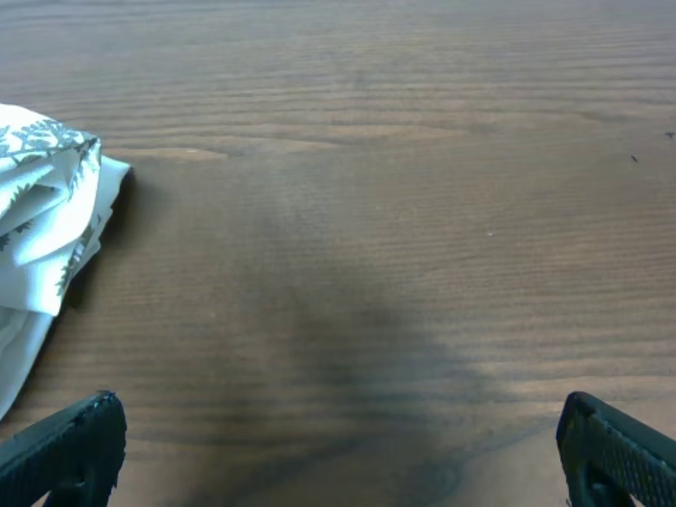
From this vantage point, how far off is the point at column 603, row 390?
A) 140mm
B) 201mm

B

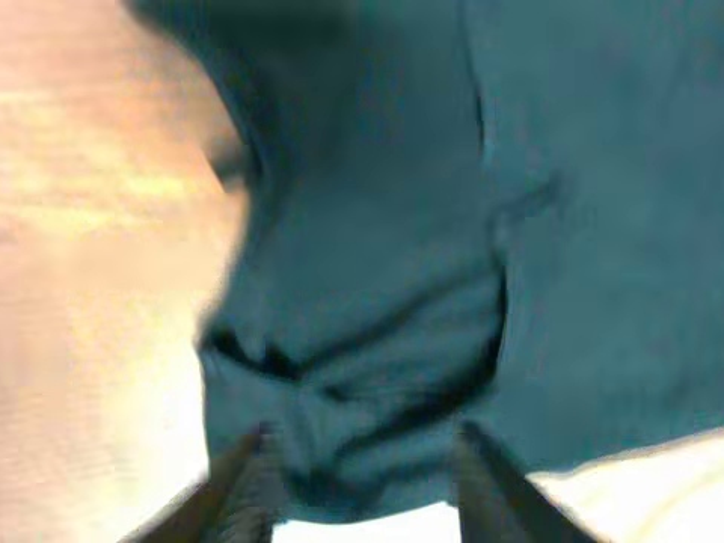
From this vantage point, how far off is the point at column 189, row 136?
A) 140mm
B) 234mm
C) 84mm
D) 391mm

B

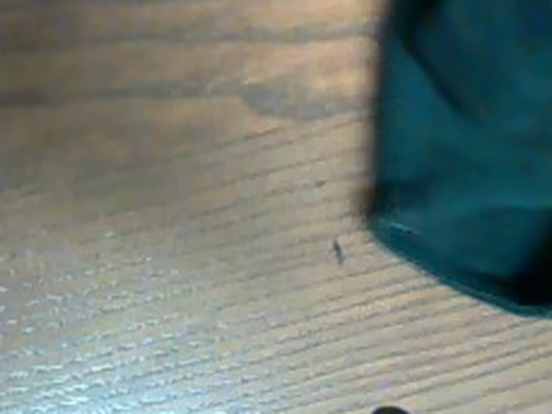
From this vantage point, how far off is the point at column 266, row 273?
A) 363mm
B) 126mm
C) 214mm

C

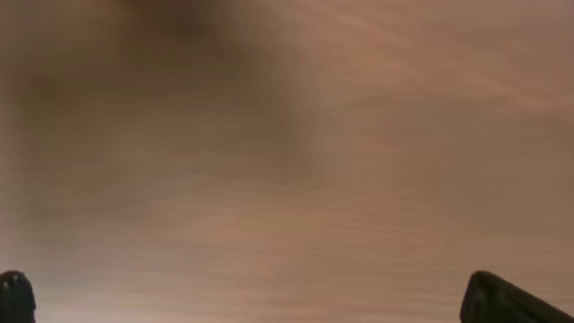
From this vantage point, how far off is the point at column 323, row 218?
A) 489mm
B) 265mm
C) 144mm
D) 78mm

B

